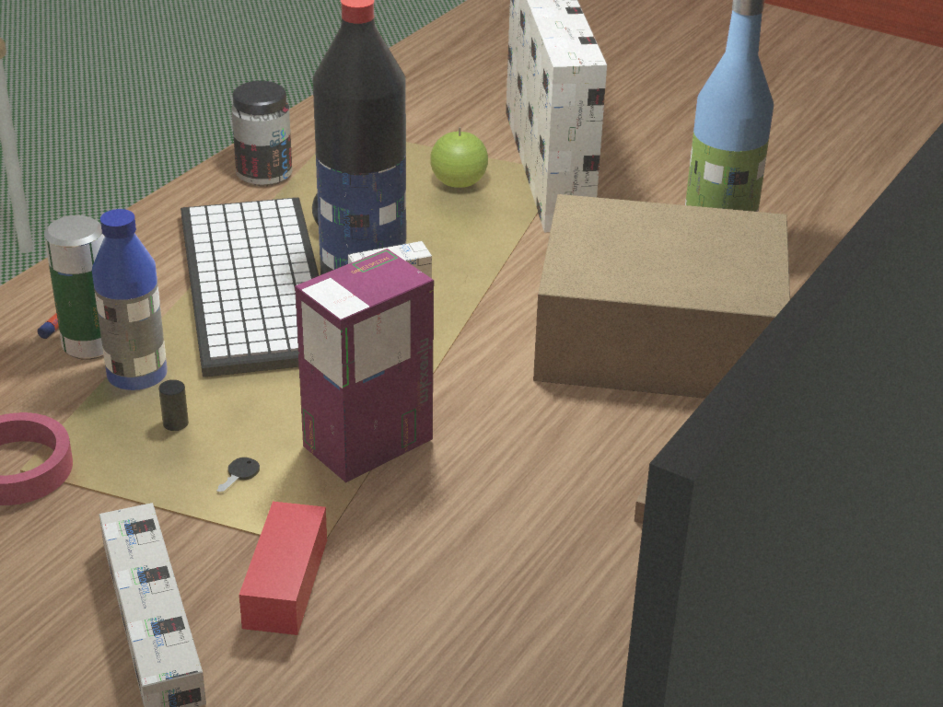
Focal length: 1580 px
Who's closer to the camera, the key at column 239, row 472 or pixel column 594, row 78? The key at column 239, row 472.
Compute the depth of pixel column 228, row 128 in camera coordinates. 3.76 m.
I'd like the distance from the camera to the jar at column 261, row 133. 1.75 m.
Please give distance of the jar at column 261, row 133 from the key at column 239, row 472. 0.51 m.
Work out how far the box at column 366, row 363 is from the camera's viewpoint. 1.32 m.
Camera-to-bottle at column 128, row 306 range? 1.43 m.
